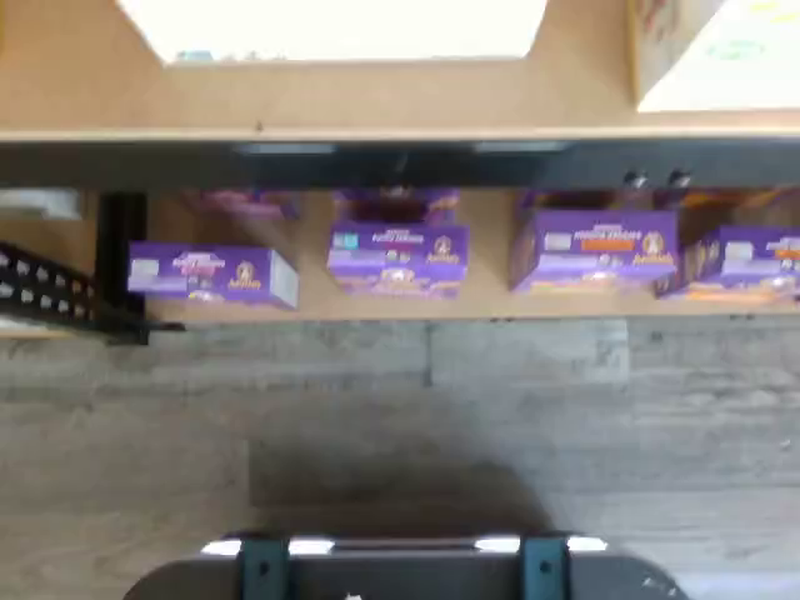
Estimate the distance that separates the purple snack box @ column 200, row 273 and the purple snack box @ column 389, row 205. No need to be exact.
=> ~23 cm
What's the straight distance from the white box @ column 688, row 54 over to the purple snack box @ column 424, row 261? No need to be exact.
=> ~52 cm
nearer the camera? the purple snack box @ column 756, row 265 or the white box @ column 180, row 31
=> The white box
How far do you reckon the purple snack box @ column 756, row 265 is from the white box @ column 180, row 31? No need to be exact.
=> ~65 cm
